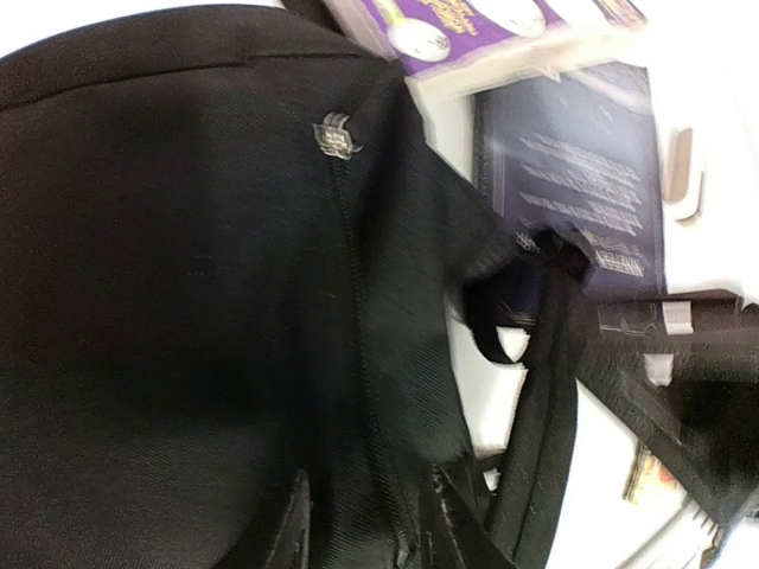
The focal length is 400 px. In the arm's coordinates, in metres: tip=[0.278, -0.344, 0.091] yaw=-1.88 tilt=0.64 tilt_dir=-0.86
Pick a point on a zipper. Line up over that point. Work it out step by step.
Zipper: pixel (333, 136)
Spot straight below the gripper: (324, 433)
Offset right in the image ≈ 0.003 m
Offset up in the image ≈ 0.109 m
Image right, in the arm's axes = (cos(yaw), sin(yaw)) = (cos(-1.88), sin(-1.88)) = (-0.304, -0.953)
Image up, in the arm's axes = (-sin(yaw), cos(yaw)) = (0.953, -0.304)
Move = offset right · image right + offset up · image up = 0.003 · (-0.304, -0.953) + 0.109 · (0.953, -0.304) = (0.103, -0.036) m
Target = tip + move = (0.278, -0.344) + (0.103, -0.036) = (0.381, -0.380) m
Length of the move = √(0.103² + (-0.036)²) = 0.109 m
Lined up already (within 0.02 m)? 0.109 ≥ 0.02, so no
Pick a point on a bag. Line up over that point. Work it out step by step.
Bag: pixel (238, 237)
Spot straight below the gripper: (324, 433)
Offset right in the image ≈ -0.030 m
Offset up in the image ≈ 0.069 m
Image right, in the arm's axes = (cos(yaw), sin(yaw)) = (cos(-1.88), sin(-1.88)) = (-0.304, -0.953)
Image up, in the arm's axes = (-sin(yaw), cos(yaw)) = (0.953, -0.304)
Move = offset right · image right + offset up · image up = -0.030 · (-0.304, -0.953) + 0.069 · (0.953, -0.304) = (0.075, 0.008) m
Target = tip + move = (0.278, -0.344) + (0.075, 0.008) = (0.353, -0.336) m
Length of the move = √(0.075² + 0.008²) = 0.075 m
Lined up already (within 0.02 m)? 0.075 ≥ 0.02, so no
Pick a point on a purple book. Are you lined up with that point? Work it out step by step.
Purple book: pixel (459, 46)
Spot straight below the gripper: (324, 433)
Offset right in the image ≈ 0.056 m
Offset up in the image ≈ 0.161 m
Image right, in the arm's axes = (cos(yaw), sin(yaw)) = (cos(-1.88), sin(-1.88)) = (-0.304, -0.953)
Image up, in the arm's axes = (-sin(yaw), cos(yaw)) = (0.953, -0.304)
Move = offset right · image right + offset up · image up = 0.056 · (-0.304, -0.953) + 0.161 · (0.953, -0.304) = (0.136, -0.102) m
Target = tip + move = (0.278, -0.344) + (0.136, -0.102) = (0.414, -0.446) m
Length of the move = √(0.136² + (-0.102)²) = 0.170 m
Lined up (within 0.02 m)? 0.170 ≥ 0.02, so no
